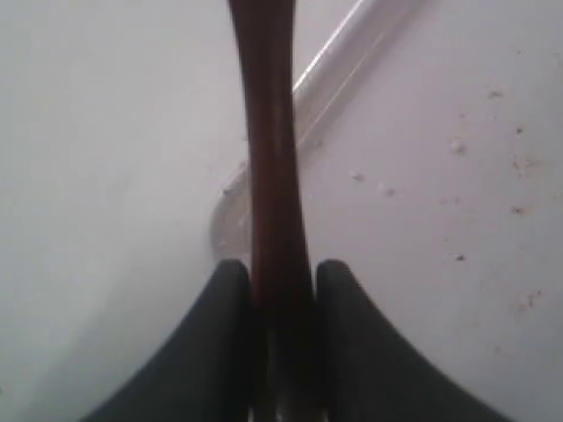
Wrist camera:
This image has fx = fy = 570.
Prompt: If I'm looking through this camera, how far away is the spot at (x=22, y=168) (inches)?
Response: 11.0 in

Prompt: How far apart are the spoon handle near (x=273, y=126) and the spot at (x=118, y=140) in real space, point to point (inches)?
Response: 7.1 in

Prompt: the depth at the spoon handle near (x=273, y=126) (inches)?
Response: 4.0 in

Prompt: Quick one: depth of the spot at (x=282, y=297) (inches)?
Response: 4.2 in

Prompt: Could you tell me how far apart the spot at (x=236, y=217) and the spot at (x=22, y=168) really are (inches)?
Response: 4.5 in

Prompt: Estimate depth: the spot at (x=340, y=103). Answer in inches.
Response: 9.3 in

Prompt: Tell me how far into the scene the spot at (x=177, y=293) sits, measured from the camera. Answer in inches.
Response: 10.1 in

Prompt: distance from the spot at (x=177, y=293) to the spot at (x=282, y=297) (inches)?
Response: 6.2 in

